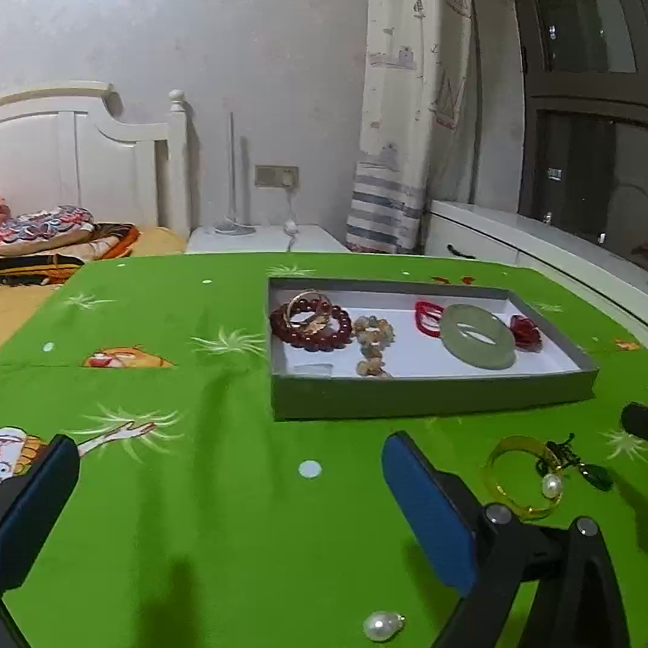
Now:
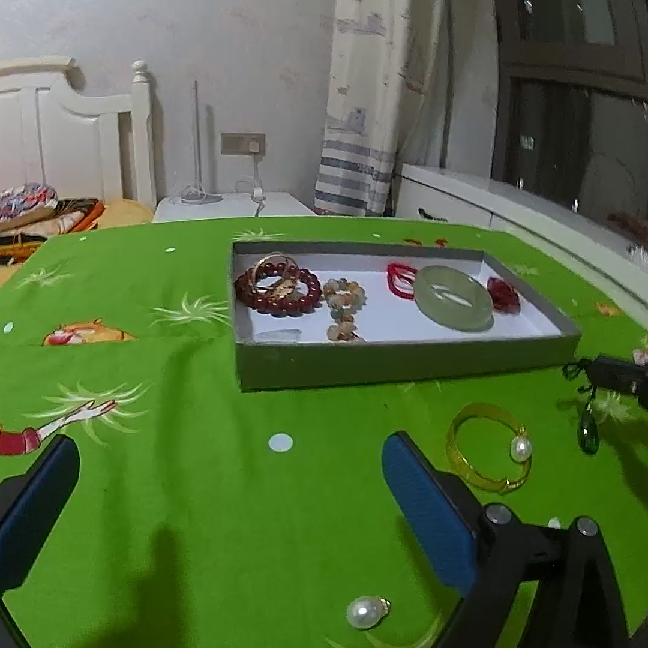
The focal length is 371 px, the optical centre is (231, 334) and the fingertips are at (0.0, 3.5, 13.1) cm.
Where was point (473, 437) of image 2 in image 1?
[504, 471]
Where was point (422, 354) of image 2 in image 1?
[445, 390]
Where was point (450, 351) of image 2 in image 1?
[472, 388]
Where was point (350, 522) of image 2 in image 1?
[371, 543]
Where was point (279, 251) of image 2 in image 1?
[313, 288]
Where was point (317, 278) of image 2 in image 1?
[348, 315]
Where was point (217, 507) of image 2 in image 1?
[247, 525]
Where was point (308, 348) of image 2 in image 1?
[339, 382]
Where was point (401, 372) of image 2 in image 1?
[425, 406]
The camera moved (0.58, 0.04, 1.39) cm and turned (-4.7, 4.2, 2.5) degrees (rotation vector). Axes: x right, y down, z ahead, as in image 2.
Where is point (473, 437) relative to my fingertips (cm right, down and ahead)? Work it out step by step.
Match in image 1: (504, 471)
Lens distortion: too large to triangulate
Estimated depth ≈ 17.3 cm
Right of the camera ≈ 13.8 cm
Down from the camera ≈ 5.9 cm
From the fingertips = (right, down, depth) − fingertips = (13.8, 5.9, 17.3) − (0.0, 3.5, 13.1) = (13.8, 2.4, 4.2) cm
Between the fingers? no
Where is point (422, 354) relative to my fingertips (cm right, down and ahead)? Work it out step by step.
Match in image 1: (445, 390)
Lens distortion: too large to triangulate
Estimated depth ≈ 20.2 cm
Right of the camera ≈ 11.5 cm
Down from the camera ≈ 1.2 cm
From the fingertips = (right, down, depth) − fingertips = (11.5, 1.2, 20.2) − (0.0, 3.5, 13.1) = (11.5, -2.3, 7.1) cm
Between the fingers? no
